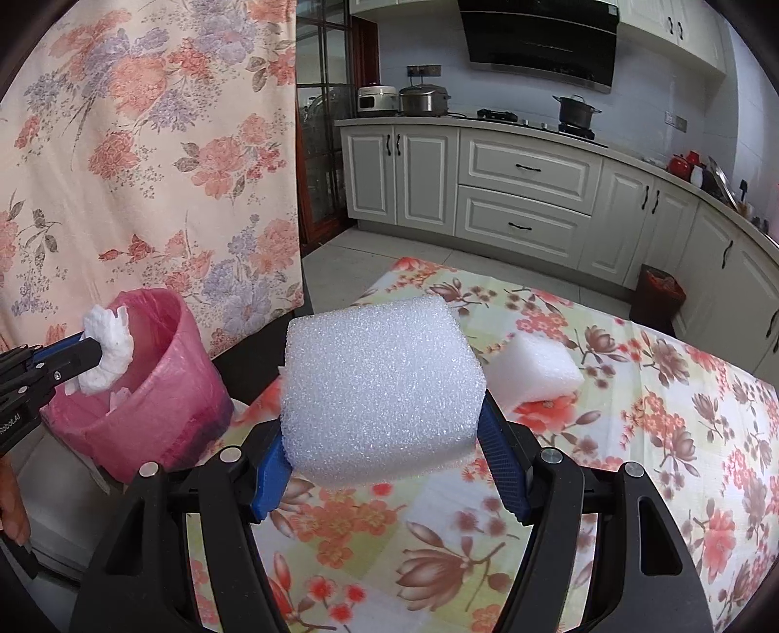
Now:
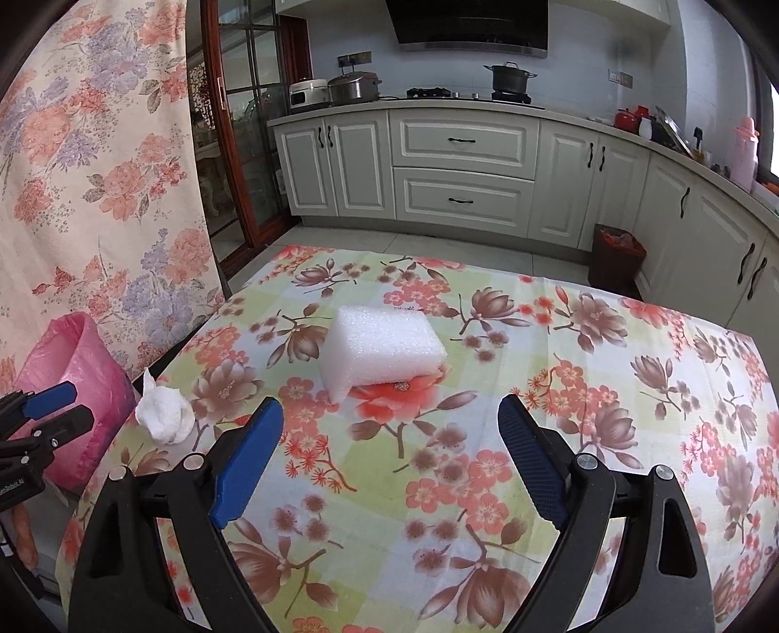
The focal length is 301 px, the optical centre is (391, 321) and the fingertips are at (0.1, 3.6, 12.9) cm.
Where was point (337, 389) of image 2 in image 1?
[510, 403]
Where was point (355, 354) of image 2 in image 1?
[541, 376]
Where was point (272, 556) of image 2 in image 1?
[455, 557]
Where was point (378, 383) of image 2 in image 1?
[538, 400]
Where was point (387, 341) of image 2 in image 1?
[556, 367]
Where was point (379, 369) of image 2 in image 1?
[546, 389]
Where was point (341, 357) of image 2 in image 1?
[527, 377]
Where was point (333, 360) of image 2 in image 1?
[515, 379]
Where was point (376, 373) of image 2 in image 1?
[543, 392]
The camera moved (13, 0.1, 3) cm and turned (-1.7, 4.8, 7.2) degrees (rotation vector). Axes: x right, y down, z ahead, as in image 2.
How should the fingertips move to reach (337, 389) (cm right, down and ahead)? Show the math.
Match in image 1: (510, 403)
Lens distortion: too large to triangulate
Depth ≈ 22.0 cm
Right of the camera = (x − centre x) × depth / focal length = (337 − 391) × 22.0 / 301 = -3.9 cm
Down from the camera = (y − centre y) × depth / focal length = (389 − 321) × 22.0 / 301 = 5.0 cm
Offset = (right, down, depth) − fingertips = (-3.9, 5.0, 22.0) − (0.1, 3.6, 12.9) = (-4.0, 1.4, 9.1) cm
Between the fingers? no
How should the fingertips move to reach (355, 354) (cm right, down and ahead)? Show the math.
Match in image 1: (541, 376)
Lens distortion: too large to triangulate
Depth ≈ 20.1 cm
Right of the camera = (x − centre x) × depth / focal length = (355 − 391) × 20.1 / 301 = -2.4 cm
Down from the camera = (y − centre y) × depth / focal length = (354 − 321) × 20.1 / 301 = 2.2 cm
Offset = (right, down, depth) − fingertips = (-2.4, 2.2, 20.1) − (0.1, 3.6, 12.9) = (-2.5, -1.4, 7.2) cm
Between the fingers? no
